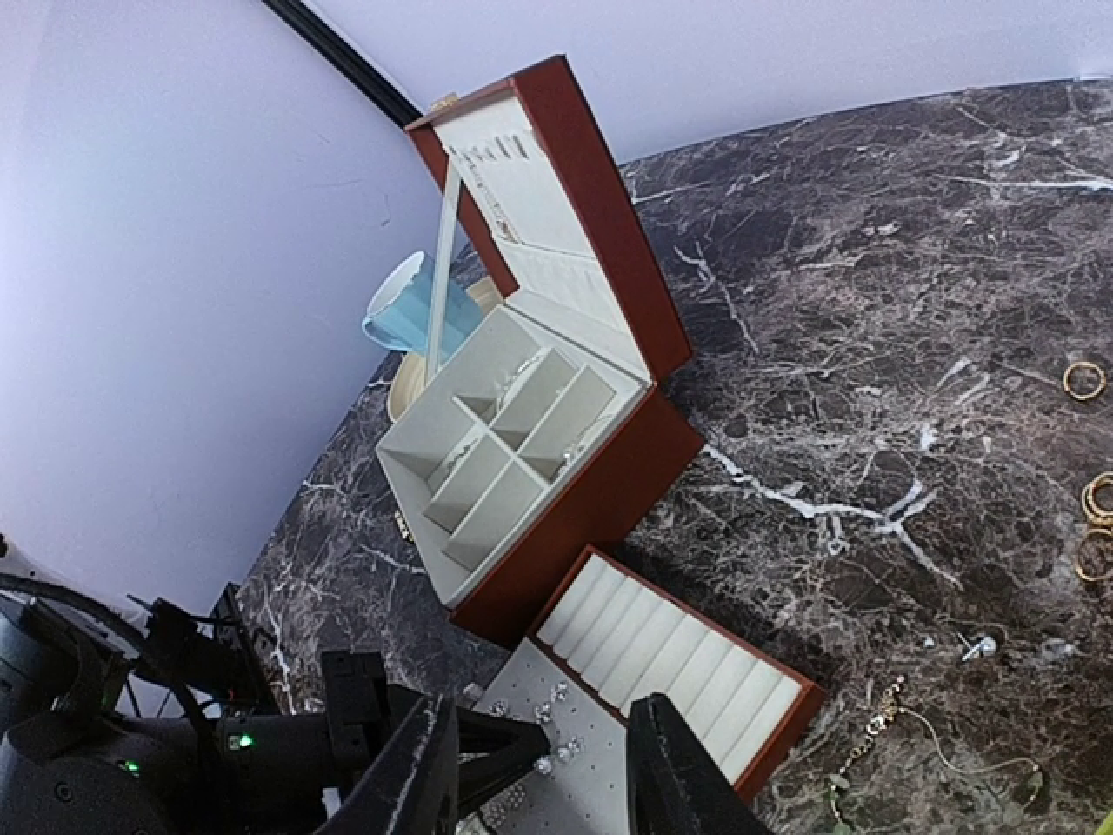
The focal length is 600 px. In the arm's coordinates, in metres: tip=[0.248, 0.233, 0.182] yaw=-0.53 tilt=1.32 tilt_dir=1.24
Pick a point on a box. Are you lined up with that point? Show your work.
Box: pixel (543, 442)
Where the gripper would land if lowered straight down: (816, 796)
Gap right in the picture ≈ -0.115 m
Gap up in the picture ≈ 0.248 m
Picture right, in the arm's axes = (cos(yaw), sin(yaw)) = (cos(-0.53), sin(-0.53)) = (0.863, -0.506)
Picture up, in the arm's axes = (-sin(yaw), cos(yaw)) = (0.506, 0.863)
Move = gap right × picture right + gap up × picture up = -0.115 × (0.863, -0.506) + 0.248 × (0.506, 0.863) = (0.026, 0.272) m
Target = tip + move = (0.248, 0.233) + (0.026, 0.272) = (0.274, 0.505) m
Length of the move = √(0.026² + 0.272²) = 0.273 m
Lined up (within 0.02 m)? 0.273 ≥ 0.02, so no
